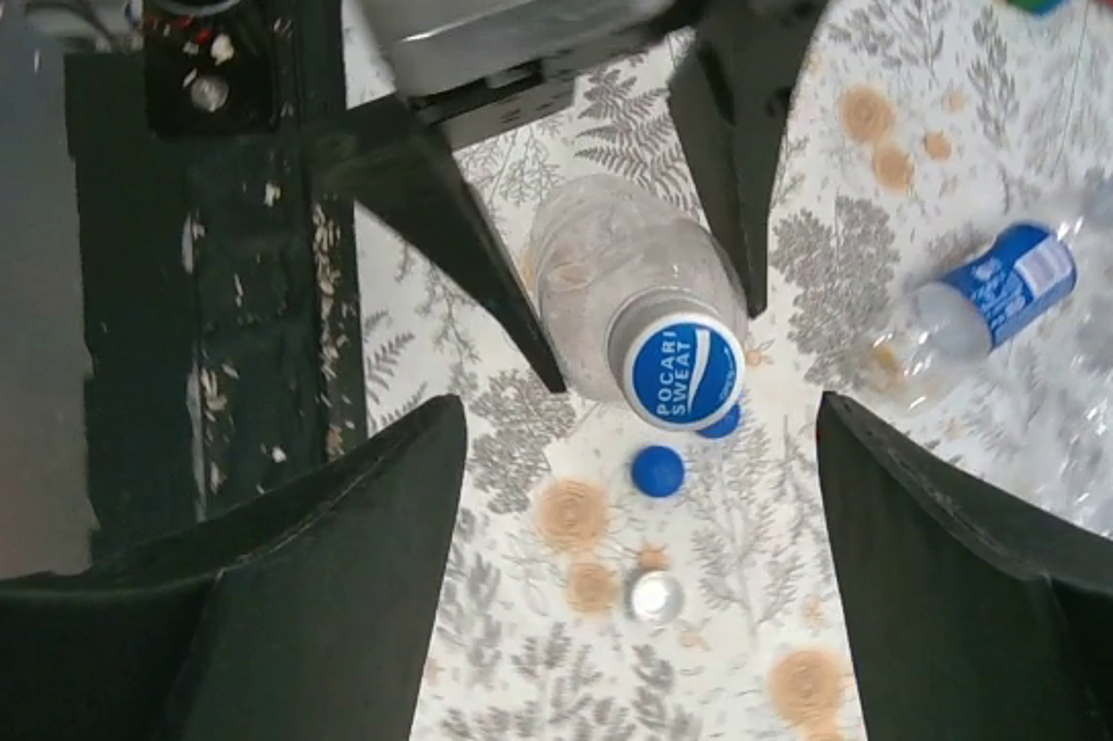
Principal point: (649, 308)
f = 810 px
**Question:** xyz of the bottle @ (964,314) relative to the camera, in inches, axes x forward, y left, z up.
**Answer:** (18.7, -7.4, -0.1)

